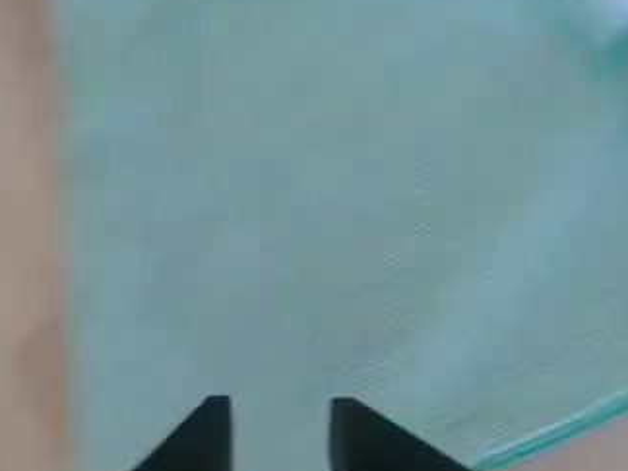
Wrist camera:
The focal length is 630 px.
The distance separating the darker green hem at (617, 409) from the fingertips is 159 mm.
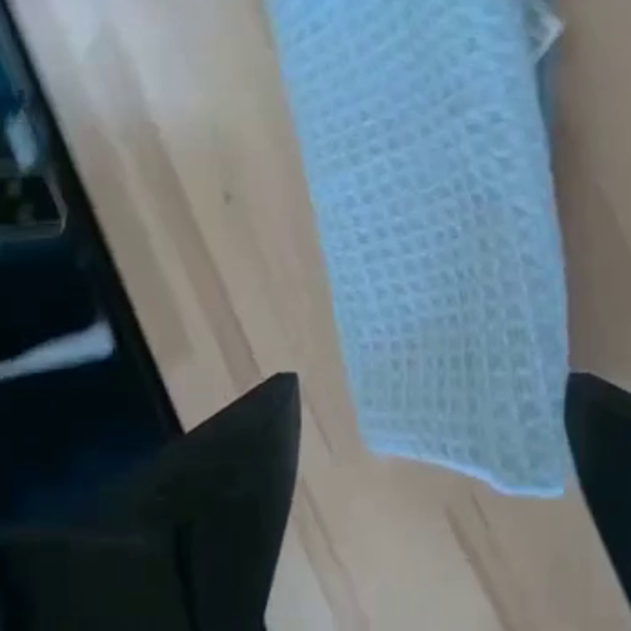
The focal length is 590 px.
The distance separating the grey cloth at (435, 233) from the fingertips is 89 mm.
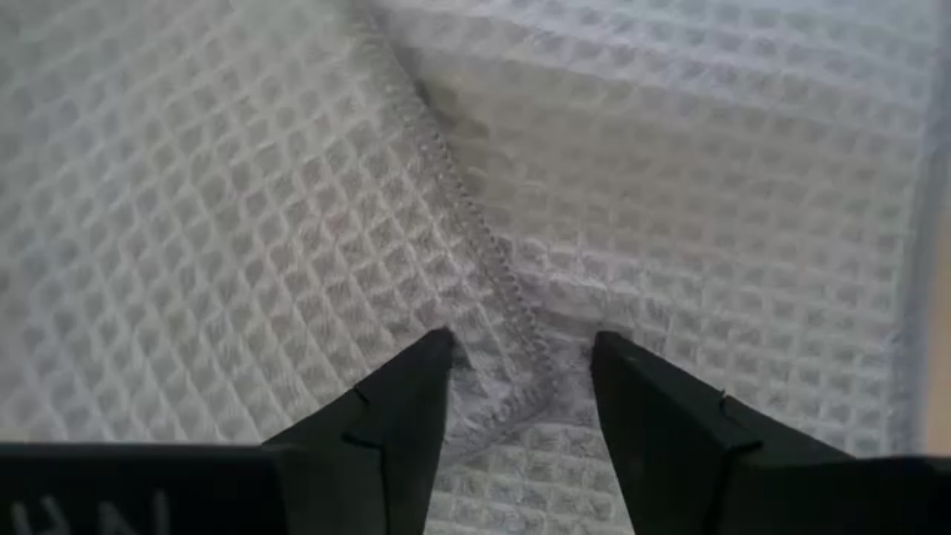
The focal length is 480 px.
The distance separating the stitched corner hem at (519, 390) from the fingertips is 8 mm.
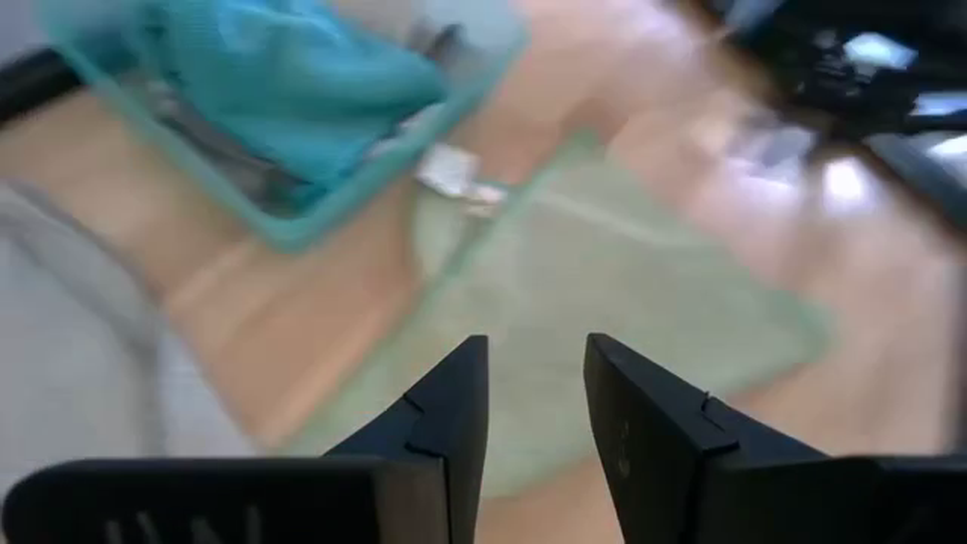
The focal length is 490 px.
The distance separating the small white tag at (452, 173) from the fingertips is 294 mm.
